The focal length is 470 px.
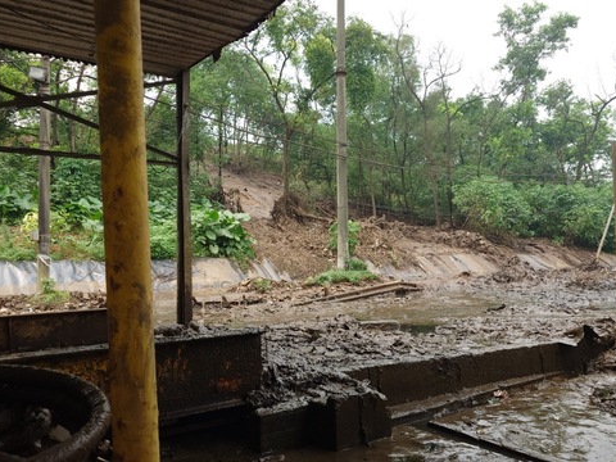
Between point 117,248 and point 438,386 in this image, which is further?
point 438,386

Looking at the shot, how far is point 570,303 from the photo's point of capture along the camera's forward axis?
13252mm

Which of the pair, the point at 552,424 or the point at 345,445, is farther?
the point at 552,424

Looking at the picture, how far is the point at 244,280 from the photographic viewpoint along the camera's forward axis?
1570 cm

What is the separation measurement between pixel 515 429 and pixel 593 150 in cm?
4633

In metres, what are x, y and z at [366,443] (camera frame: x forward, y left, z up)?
(4.05, -0.50, -1.83)

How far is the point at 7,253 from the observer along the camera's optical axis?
12337 millimetres

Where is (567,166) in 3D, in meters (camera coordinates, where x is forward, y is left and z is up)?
(43.23, -23.25, 5.82)

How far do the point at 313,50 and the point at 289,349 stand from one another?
1943cm

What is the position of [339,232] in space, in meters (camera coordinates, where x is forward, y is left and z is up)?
(17.87, -1.18, -0.08)

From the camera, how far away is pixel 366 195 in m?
33.8

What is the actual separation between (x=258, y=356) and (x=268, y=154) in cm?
3172

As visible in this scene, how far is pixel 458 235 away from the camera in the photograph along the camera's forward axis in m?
28.5

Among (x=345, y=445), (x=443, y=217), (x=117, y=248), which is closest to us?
(x=117, y=248)

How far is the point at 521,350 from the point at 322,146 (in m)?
27.1

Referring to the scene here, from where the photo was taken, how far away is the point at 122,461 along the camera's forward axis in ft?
5.14

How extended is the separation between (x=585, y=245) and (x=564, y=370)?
31691 millimetres

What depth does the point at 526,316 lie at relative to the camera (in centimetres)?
1045

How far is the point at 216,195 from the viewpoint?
22972 millimetres

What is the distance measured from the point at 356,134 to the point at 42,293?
85.0 ft

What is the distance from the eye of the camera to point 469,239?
2784cm

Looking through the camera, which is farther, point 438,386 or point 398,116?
point 398,116

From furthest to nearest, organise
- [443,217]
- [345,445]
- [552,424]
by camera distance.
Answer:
[443,217] → [552,424] → [345,445]
